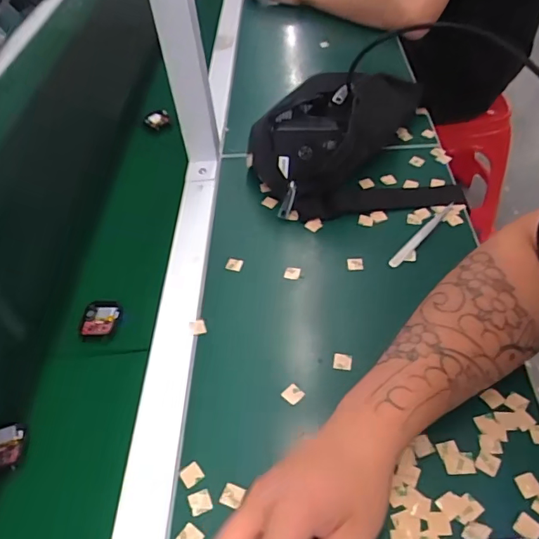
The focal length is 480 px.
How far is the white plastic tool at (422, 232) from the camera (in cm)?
54.0
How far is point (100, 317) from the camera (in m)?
0.48
